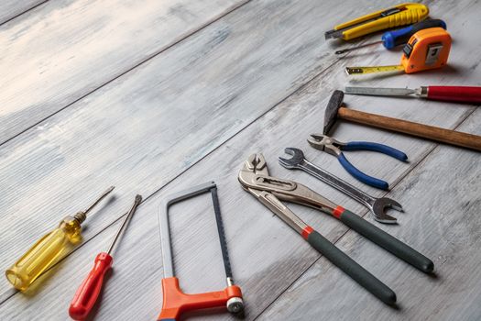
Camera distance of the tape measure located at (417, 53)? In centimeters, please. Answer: 113.4 cm
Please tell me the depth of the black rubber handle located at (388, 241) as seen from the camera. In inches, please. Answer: 37.0 in
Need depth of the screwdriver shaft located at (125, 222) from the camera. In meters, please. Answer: 1.020 m
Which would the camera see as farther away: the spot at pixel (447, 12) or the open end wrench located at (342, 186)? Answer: the spot at pixel (447, 12)
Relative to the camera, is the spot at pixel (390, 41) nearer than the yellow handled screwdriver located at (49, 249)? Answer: no
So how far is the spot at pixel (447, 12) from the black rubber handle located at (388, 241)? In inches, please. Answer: 19.9 in
